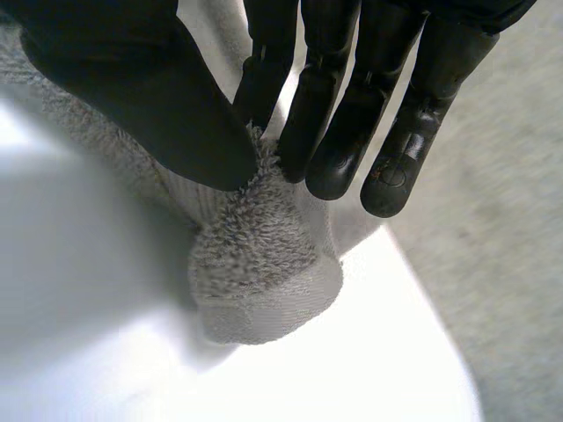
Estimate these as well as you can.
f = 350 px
The camera is separated from point <559, 204> by 517 millimetres.
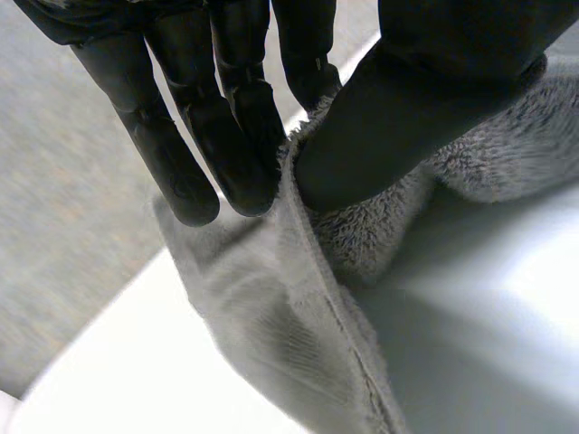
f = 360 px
The camera is separated from point <15, 301> by 532 millimetres.
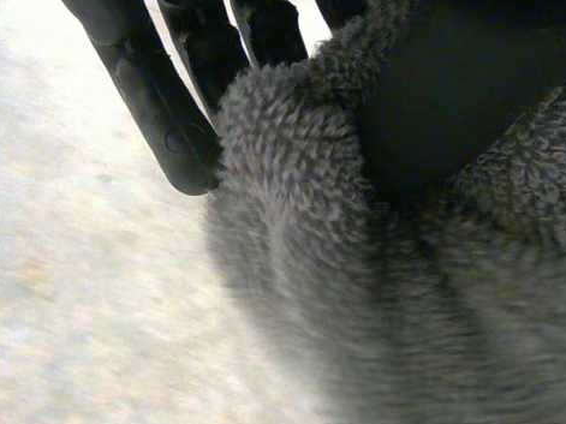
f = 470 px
The camera is separated from point <275, 393> by 618 millimetres.
